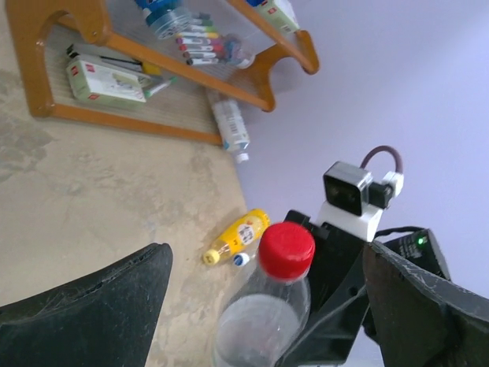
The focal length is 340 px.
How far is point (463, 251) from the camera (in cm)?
74.8
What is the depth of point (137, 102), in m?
0.595
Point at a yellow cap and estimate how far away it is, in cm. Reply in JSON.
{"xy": [212, 255], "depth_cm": 68.1}
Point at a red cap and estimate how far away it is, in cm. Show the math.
Position in the image: (286, 252)
Edge pixels: (277, 277), (295, 223)
Apparent span = sqrt((295 - 277)^2 + (277 - 223)^2) = 57 px
Actual span: about 3.3 cm
Distance from the camera = focal length * actual span / apparent span = 340 * 3.3 / 57 = 19.7 cm
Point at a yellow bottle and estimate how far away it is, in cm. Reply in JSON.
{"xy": [246, 230], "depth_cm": 76.5}
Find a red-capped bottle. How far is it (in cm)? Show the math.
Position in the image: (267, 303)
Edge pixels: (227, 294), (307, 314)
Apparent span = sqrt((307 - 227)^2 + (314 - 294)^2) = 82 px
Actual span: about 5.5 cm
Distance from the camera = focal length * actual span / apparent span = 340 * 5.5 / 82 = 22.8 cm
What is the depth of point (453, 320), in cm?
7.2
